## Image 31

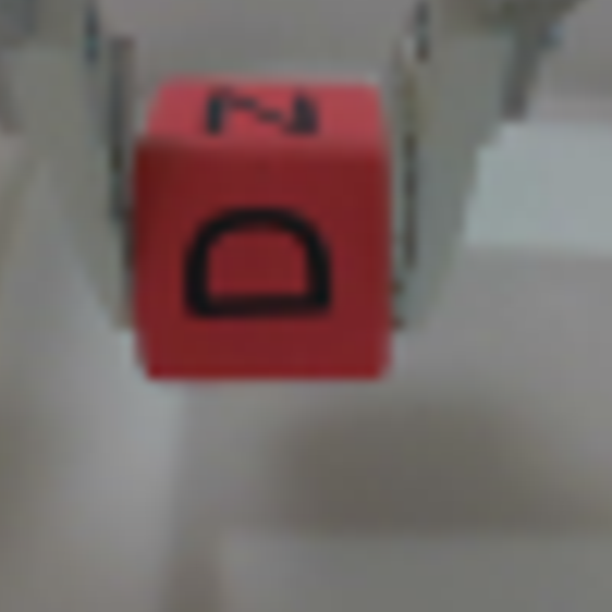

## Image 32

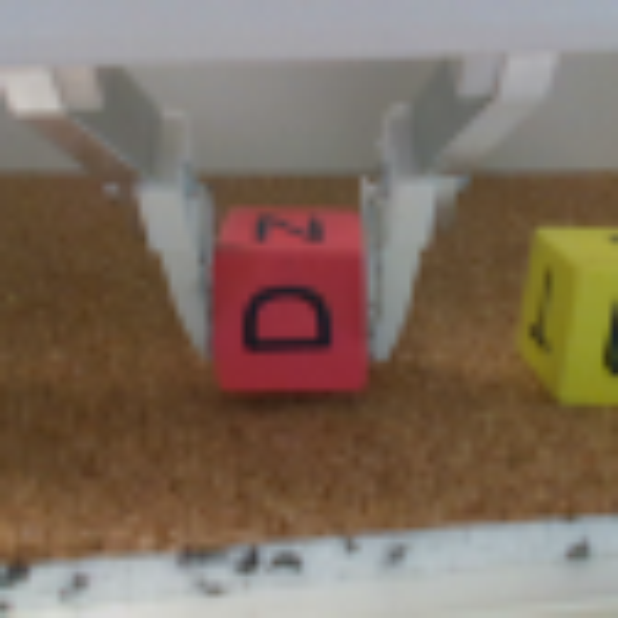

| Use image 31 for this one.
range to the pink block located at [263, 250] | 7.0 inches |
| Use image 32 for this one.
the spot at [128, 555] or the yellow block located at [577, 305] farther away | the yellow block located at [577, 305] |
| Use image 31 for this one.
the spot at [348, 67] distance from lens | 11.5 inches |
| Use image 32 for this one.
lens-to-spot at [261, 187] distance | 15.6 inches |
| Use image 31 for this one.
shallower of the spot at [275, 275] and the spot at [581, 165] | the spot at [275, 275] |
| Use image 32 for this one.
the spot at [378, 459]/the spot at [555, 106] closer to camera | the spot at [378, 459] |
